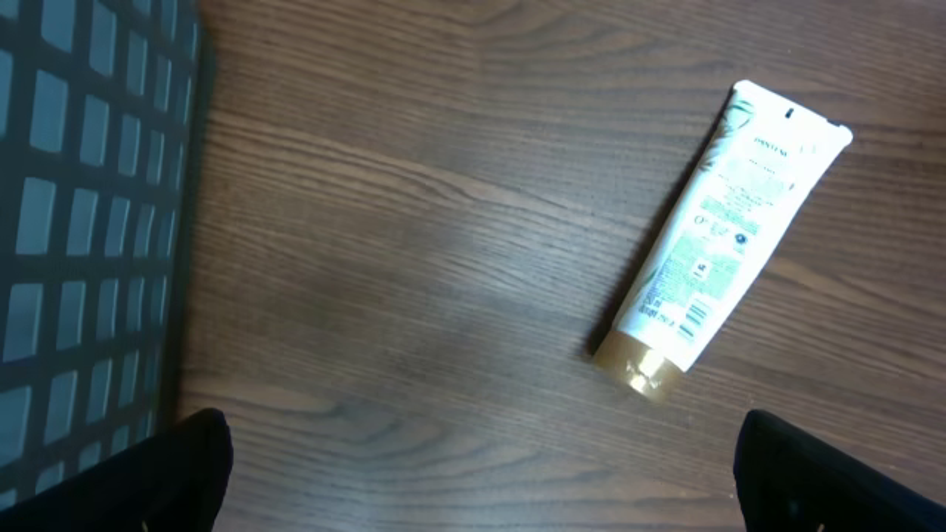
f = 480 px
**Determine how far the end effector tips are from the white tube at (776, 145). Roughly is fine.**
11 inches

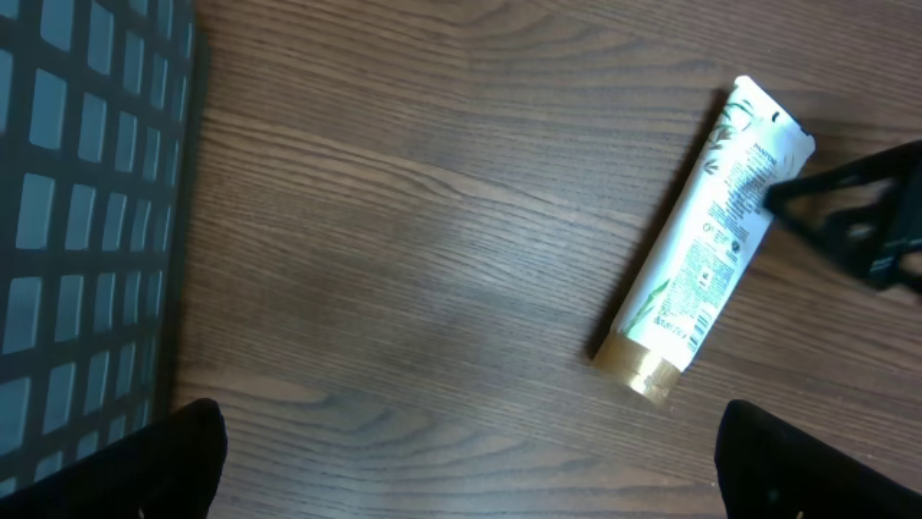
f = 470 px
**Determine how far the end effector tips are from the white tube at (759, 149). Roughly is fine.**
11 inches

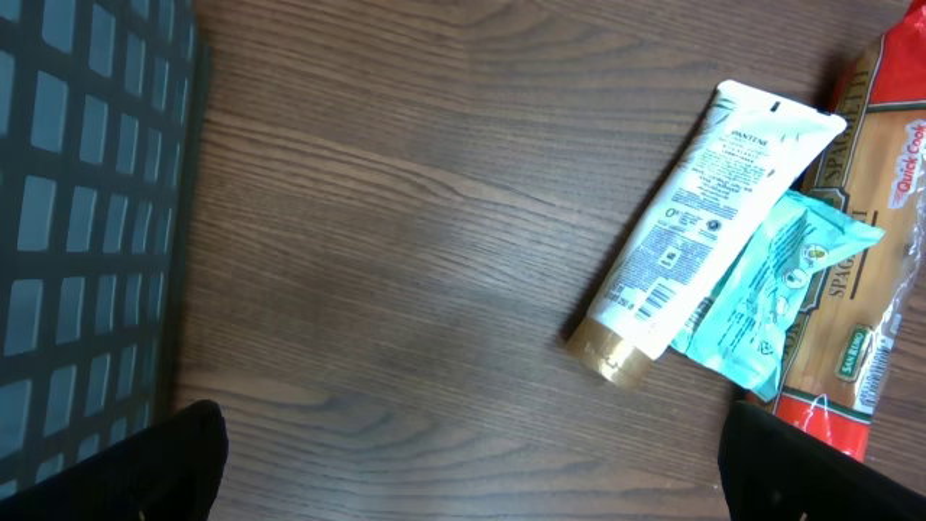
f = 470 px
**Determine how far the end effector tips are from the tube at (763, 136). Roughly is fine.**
11 inches

